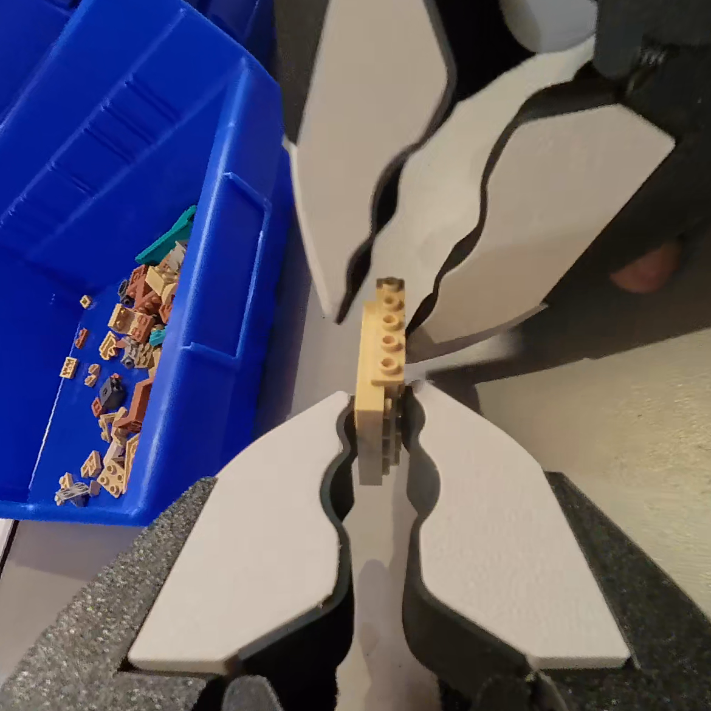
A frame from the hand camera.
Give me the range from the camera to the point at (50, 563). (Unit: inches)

The point at (50, 563) sits about 12.0 inches away.

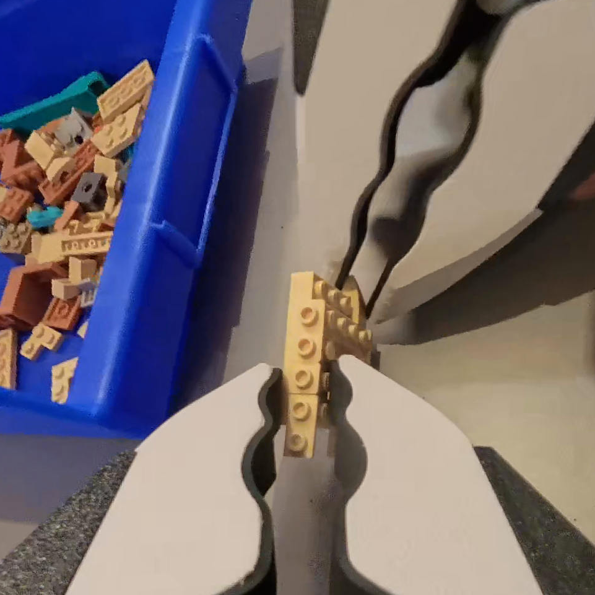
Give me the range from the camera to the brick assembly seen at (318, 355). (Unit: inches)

The brick assembly seen at (318, 355) sits about 4.9 inches away.

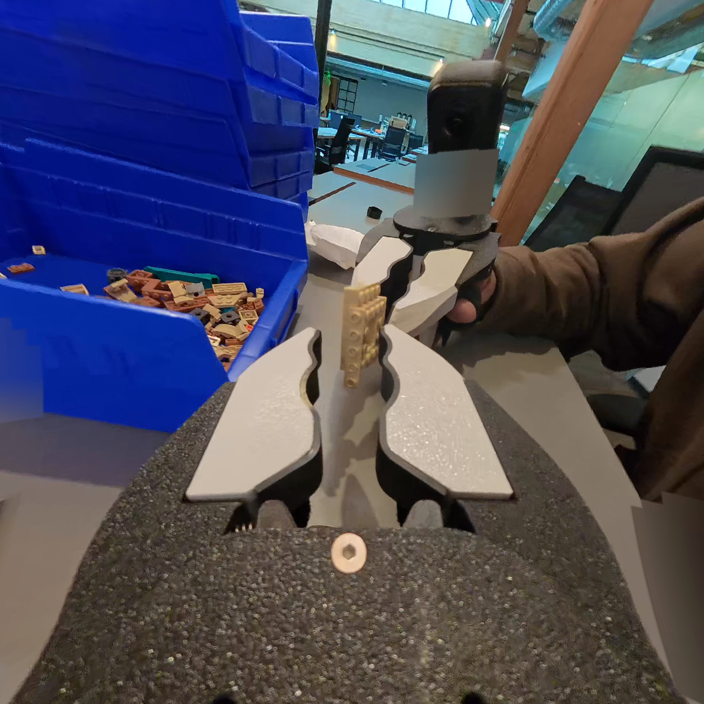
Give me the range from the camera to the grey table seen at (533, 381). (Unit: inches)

The grey table seen at (533, 381) sits about 12.4 inches away.

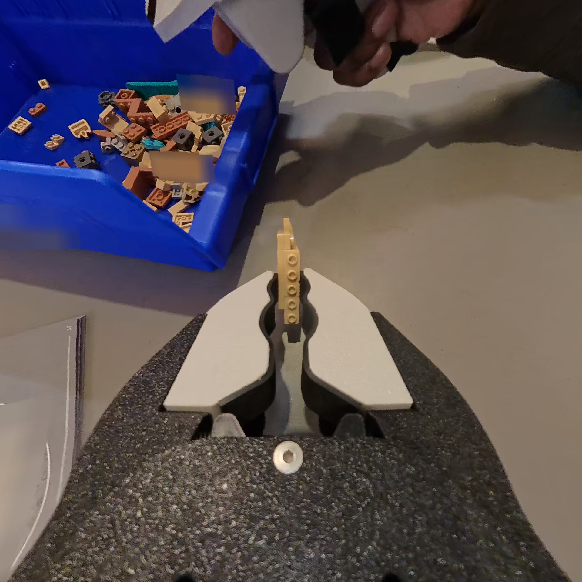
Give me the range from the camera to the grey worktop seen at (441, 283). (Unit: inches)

The grey worktop seen at (441, 283) sits about 6.5 inches away.

